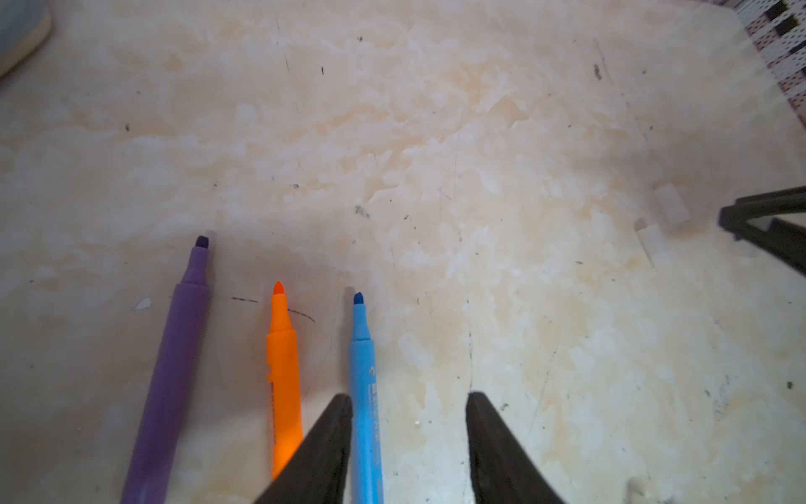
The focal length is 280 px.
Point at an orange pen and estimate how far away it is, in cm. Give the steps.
Position in the image: (281, 340)
Opposite edges: (268, 381), (299, 379)
Span in pixels = sqrt((299 - 268)**2 + (381 - 379)**2) = 31 px
Physical span ~ 1.5 cm
Depth = focal length * physical span / span in pixels = 280 * 1.5 / 31 = 13.5 cm
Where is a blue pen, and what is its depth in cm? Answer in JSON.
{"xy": [367, 478], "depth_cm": 14.3}
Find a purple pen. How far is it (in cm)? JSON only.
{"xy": [169, 391], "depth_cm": 13.0}
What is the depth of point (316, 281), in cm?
17.3
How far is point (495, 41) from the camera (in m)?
0.283
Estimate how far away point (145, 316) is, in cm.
14.5
